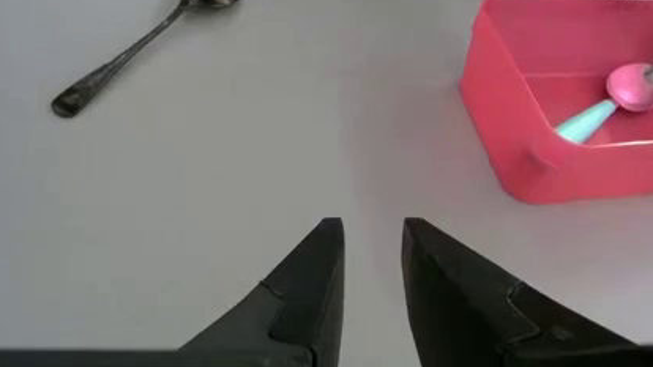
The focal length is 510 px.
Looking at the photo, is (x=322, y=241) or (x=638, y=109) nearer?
(x=322, y=241)

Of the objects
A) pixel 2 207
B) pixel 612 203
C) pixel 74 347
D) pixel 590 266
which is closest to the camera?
pixel 74 347

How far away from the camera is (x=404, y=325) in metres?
0.257

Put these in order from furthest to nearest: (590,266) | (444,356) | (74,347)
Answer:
(590,266) → (74,347) → (444,356)

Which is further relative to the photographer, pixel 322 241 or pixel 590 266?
pixel 590 266

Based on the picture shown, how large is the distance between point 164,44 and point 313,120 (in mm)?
116

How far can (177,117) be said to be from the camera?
0.309m

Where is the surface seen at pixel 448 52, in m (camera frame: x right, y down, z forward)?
(0.093, -0.100, 0.382)

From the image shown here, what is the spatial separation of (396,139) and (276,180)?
0.083 meters

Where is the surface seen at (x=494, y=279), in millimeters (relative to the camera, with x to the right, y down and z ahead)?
(25, 14, 78)

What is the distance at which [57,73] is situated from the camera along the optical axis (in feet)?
1.034

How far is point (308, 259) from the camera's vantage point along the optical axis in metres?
0.084

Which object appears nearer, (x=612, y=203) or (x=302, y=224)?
(x=302, y=224)

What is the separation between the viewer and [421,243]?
93 mm

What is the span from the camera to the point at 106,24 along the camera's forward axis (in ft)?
1.131

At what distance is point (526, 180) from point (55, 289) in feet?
0.826

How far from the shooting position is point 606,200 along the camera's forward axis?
319mm

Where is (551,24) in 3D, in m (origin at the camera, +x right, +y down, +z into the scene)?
(0.154, -0.109, 0.341)

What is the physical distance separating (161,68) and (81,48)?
0.054m

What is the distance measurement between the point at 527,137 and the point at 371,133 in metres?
0.094

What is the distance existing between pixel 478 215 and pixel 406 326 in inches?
3.32

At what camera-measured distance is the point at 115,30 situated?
34.3 cm

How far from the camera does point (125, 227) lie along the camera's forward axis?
0.264 meters
